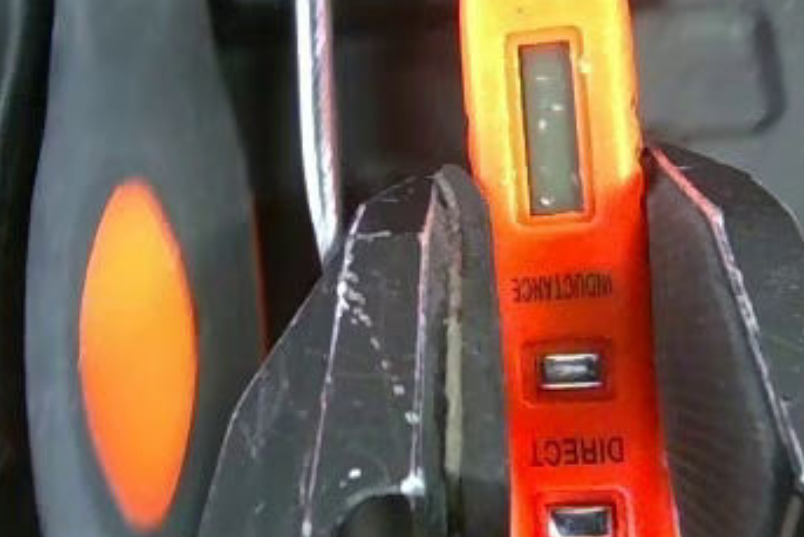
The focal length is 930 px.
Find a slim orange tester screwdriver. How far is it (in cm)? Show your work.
Pixel: (537, 55)
Endpoints: (467, 103), (633, 88)
Apparent size = sqrt((633 - 467)^2 + (103 - 88)^2) = 167 px
Actual size: about 1.7 cm
Distance from the camera = focal length * actual size / apparent size = 930 * 1.7 / 167 = 9.5 cm
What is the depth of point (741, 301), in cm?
6.7
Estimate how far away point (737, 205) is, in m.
0.082
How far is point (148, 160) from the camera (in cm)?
9.4
